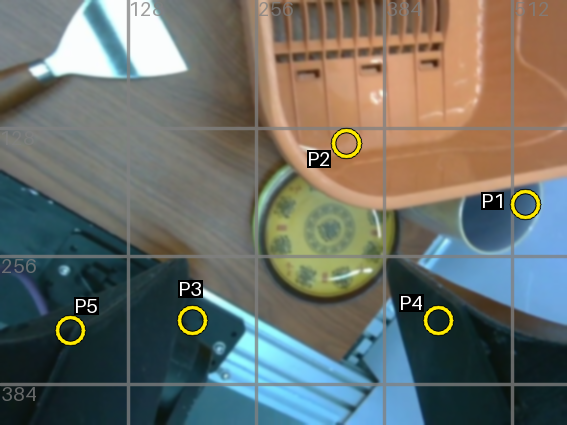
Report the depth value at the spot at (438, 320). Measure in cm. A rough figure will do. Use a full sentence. The range from the camera to the spot at (438, 320) is 10 centimeters.
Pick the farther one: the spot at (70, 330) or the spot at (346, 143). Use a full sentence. Looking at the spot at (70, 330) and the spot at (346, 143), the one further back is the spot at (346, 143).
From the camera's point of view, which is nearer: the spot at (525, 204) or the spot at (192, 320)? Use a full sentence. Looking at the spot at (525, 204) and the spot at (192, 320), the camera sits closer to the spot at (525, 204).
